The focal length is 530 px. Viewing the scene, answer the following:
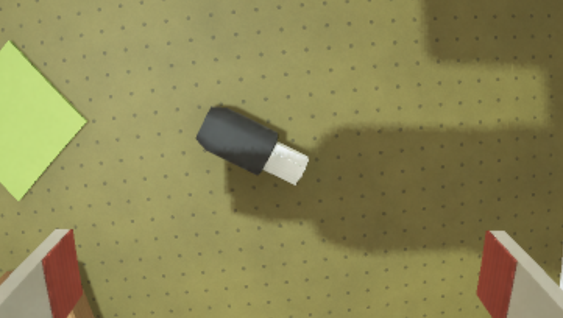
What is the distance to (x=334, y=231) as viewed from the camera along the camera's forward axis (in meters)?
0.23

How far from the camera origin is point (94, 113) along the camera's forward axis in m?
0.21

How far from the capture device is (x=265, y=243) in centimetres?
22.8

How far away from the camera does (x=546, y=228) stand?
0.23m

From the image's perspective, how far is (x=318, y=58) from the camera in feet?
0.69

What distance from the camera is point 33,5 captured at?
0.20 m

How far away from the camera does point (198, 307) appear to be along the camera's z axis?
0.23 metres

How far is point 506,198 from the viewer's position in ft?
0.75
